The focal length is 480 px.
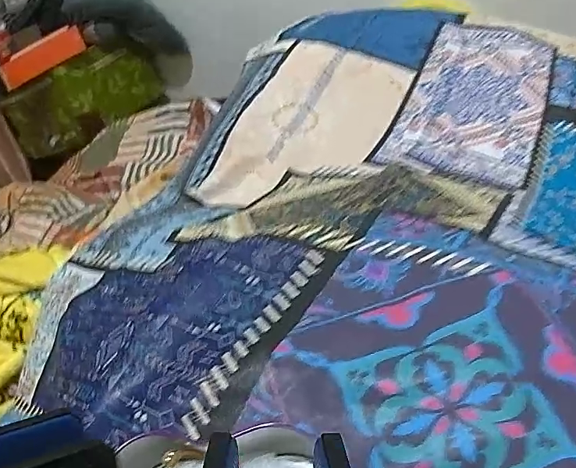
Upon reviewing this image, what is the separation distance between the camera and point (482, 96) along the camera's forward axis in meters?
0.541

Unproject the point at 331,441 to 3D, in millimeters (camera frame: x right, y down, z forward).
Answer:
(11, 49, 108)

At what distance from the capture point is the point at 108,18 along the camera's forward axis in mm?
1420

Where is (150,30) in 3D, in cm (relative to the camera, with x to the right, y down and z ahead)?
(-45.4, -72.1, 151.5)

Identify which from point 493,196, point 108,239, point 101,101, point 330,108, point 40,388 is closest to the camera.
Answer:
point 40,388

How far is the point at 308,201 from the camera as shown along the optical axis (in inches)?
16.93

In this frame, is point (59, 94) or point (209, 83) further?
point (209, 83)

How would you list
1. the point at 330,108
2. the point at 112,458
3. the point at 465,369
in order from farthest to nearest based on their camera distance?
the point at 330,108
the point at 465,369
the point at 112,458

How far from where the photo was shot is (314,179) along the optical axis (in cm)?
49.7

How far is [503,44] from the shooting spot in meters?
0.587

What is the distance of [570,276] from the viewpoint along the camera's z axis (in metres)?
0.251

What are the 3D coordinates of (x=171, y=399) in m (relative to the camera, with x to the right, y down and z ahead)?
(-0.061, 0.084, 0.233)

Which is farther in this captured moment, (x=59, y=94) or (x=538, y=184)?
(x=59, y=94)

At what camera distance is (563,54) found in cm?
55.9

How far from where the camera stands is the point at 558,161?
1.498 ft

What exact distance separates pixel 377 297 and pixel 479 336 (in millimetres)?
62

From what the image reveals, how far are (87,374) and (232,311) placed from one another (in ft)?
0.343

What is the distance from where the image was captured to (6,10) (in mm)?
1359

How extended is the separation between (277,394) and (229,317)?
64 mm

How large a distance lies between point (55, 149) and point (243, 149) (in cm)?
132.7

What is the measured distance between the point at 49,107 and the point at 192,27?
1.842 ft

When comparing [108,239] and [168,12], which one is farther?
[168,12]

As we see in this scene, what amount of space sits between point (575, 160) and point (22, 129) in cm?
173.3
